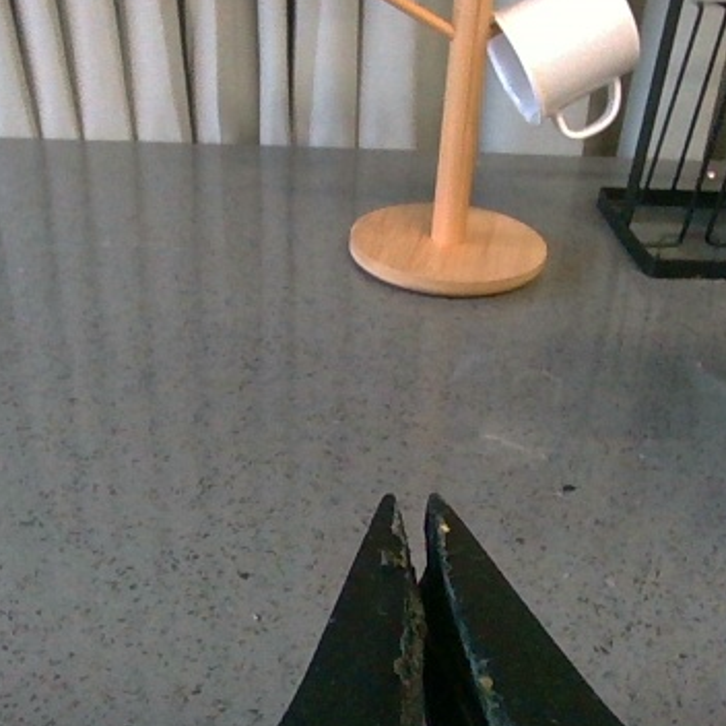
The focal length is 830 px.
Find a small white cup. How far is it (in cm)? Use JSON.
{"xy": [562, 44], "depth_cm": 45.0}
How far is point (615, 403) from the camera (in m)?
0.401
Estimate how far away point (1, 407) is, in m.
0.378
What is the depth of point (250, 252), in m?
0.543
